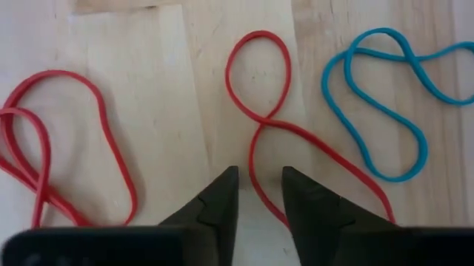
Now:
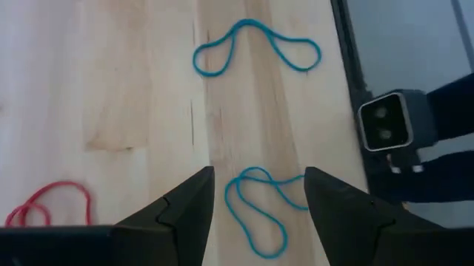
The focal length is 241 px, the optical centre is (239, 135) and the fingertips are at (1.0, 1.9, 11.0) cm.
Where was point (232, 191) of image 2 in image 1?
[335, 75]
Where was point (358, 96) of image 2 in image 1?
out of view
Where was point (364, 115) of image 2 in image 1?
out of view
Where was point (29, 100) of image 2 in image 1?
out of view
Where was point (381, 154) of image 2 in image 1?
out of view
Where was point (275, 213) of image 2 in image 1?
[407, 111]
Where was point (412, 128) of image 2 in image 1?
out of view
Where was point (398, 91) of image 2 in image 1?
out of view
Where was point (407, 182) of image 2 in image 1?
out of view
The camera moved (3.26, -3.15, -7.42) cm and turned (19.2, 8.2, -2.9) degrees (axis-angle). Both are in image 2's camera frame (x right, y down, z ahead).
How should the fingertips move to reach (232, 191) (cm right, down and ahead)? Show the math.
Same point in image 1: (335, 75)
Lens distortion: small
Without the rotation = (335, 75) rotated by (-19.2, -8.2, 2.9) degrees = (296, 162)
Parallax in x = 296 − 232 = 64 px
Pixels from centre = 296 − 239 = 57 px
Depth = (focal length × move right − pixels from centre × move ahead) / parallax = (241 × 3.26 − 57 × (-7.42)) / 64 = (785.66 − (-422.94)) / 64 = 1208.6 / 64 = 18.9 cm
Right of the camera = (x − centre x) × depth / focal length = (232 − 239) × 18.9 / 241 = -0.5 cm
Down from the camera = (y − centre y) × depth / focal length = (191 − 135) × 18.9 / 241 = 4.4 cm
Offset = (right, down, depth) − fingertips = (-0.5, 4.4, 18.9) − (1.0, 1.9, 11.0) = (-1.5, 2.5, 7.9) cm
Would closing now pinch that exact spot? no
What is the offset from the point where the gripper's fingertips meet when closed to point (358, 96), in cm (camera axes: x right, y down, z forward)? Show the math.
Same point in image 1: out of view, so can't triangulate
Depth by eye ≈ 22.9 cm
Right of the camera ≈ 11.5 cm
Down from the camera ≈ -3.7 cm
Offset = (right, down, depth) − fingertips = (11.5, -3.7, 22.9) − (1.0, 1.9, 11.0) = (10.5, -5.6, 11.9) cm
Would closing now pinch that exact spot? no
